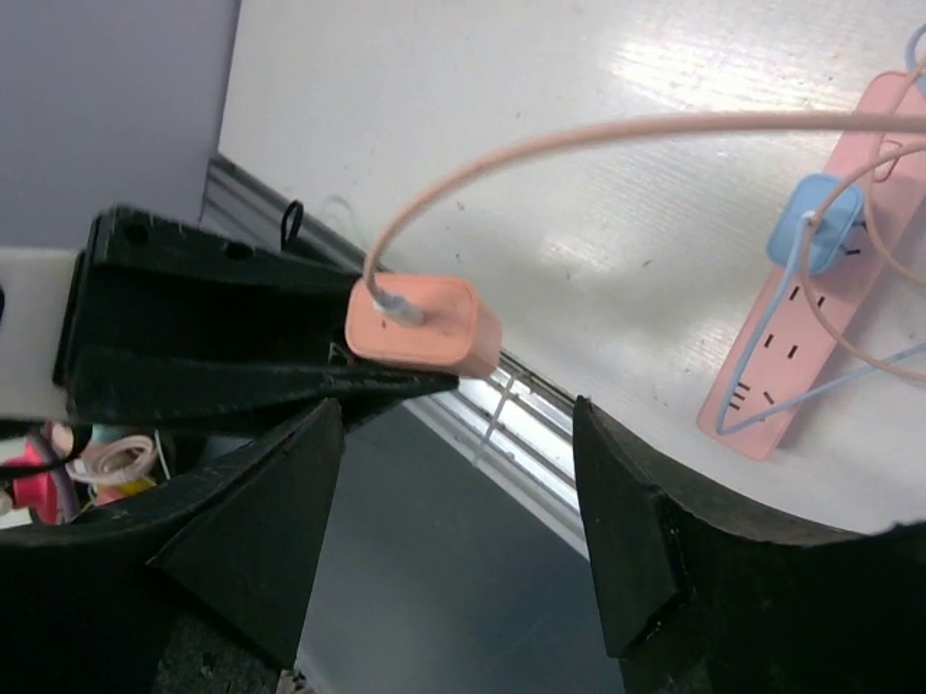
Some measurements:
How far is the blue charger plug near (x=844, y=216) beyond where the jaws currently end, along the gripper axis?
11.6 centimetres.
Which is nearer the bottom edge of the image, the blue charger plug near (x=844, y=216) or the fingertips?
The fingertips.
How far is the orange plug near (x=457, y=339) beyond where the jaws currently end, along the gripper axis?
3.0 centimetres.
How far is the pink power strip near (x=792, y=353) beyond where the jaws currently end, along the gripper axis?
10.6 centimetres.
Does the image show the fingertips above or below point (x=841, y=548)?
Above.
